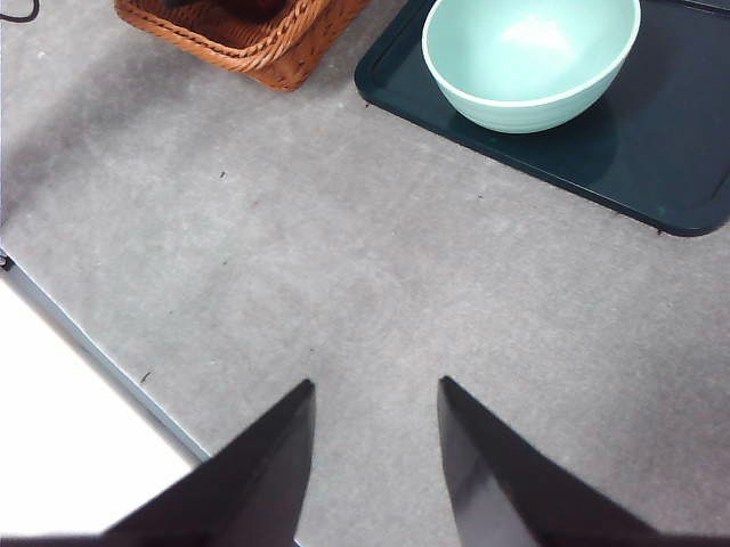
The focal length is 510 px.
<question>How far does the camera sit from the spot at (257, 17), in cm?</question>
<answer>45.0 cm</answer>
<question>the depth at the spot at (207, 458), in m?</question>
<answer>0.310 m</answer>
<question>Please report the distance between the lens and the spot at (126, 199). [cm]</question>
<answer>41.3 cm</answer>
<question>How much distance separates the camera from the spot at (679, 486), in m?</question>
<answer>0.239 m</answer>
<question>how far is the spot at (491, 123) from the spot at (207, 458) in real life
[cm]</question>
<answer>26.2 cm</answer>
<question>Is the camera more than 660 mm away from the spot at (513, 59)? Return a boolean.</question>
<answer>False</answer>
